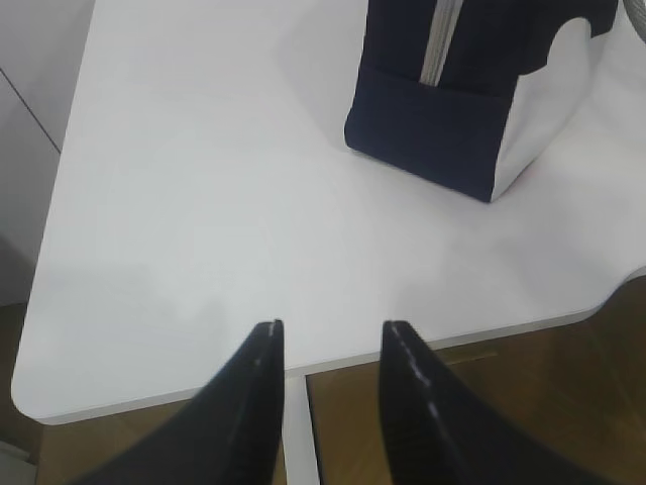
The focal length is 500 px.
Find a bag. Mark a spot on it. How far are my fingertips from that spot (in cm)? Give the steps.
Where the fingertips would meet: at (332, 357), depth ≈ 12.0 cm
Bag: at (469, 85), depth ≈ 32.4 cm
Ahead = object depth - fingertip depth = 32.4 - 12.0 = 20.4 cm
Right of the fingertips ≈ 9.3 cm
Down from the fingertips ≈ -12.3 cm
Total distance = √(ahead² + right² + down²) = √(20.4² + 9.3² + (-12.3)²) = 25.6 cm
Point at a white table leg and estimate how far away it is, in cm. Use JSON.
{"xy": [301, 467], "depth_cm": 62.8}
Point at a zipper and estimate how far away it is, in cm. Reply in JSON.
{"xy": [438, 24], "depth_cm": 30.3}
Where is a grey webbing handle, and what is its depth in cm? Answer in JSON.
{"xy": [638, 20], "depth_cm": 29.6}
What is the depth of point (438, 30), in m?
0.306
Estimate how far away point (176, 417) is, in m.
0.078
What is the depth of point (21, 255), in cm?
104.6
